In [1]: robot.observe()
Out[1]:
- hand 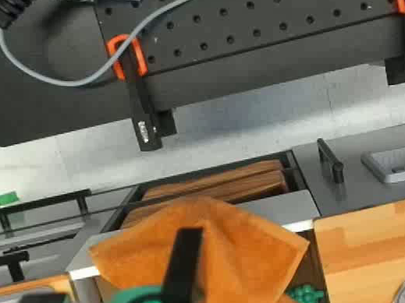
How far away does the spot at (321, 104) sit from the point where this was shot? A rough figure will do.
About 124 cm.
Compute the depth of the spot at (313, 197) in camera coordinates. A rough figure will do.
About 82 cm.
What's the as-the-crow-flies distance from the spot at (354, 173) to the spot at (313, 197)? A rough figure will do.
About 11 cm.
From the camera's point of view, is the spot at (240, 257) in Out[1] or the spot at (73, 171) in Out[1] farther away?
The spot at (73, 171) in Out[1].
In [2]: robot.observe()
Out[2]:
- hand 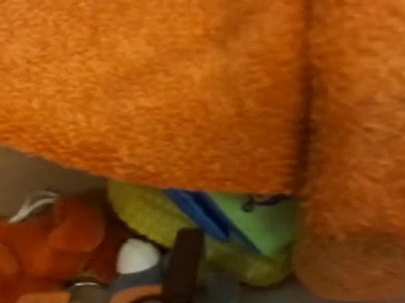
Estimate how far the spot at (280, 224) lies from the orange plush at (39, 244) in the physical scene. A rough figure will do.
About 11 cm.
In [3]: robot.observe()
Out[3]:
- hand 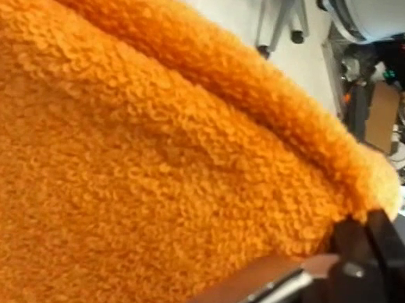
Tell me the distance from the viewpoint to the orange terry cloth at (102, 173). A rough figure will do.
About 16 cm.
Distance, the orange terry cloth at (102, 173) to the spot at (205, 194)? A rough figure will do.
About 3 cm.
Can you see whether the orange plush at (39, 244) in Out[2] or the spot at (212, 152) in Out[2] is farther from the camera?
The orange plush at (39, 244) in Out[2].
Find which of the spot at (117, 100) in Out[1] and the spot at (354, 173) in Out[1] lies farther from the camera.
The spot at (354, 173) in Out[1].
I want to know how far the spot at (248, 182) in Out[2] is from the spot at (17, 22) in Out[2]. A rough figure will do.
About 8 cm.
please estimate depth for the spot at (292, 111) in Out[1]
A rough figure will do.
About 125 cm.
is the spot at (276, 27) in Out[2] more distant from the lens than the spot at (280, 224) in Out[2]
No.
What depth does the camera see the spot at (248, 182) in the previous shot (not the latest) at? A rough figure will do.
About 17 cm.
